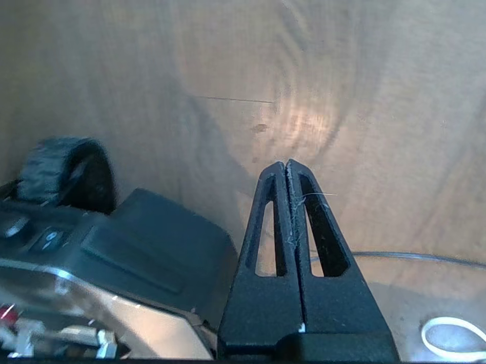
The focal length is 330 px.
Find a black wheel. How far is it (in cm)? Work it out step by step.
Location: (65, 178)
Opposite edges: (25, 165), (112, 178)
Size in pixels = √((112 - 25)² + (178 - 165)²) = 88 px
Physical size ≈ 11.8 cm
Depth = focal length × physical size / size in pixels = 330 × 11.8 / 88 = 44.3 cm
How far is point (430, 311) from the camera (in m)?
0.652
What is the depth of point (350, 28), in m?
0.352
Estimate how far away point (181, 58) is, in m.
0.402
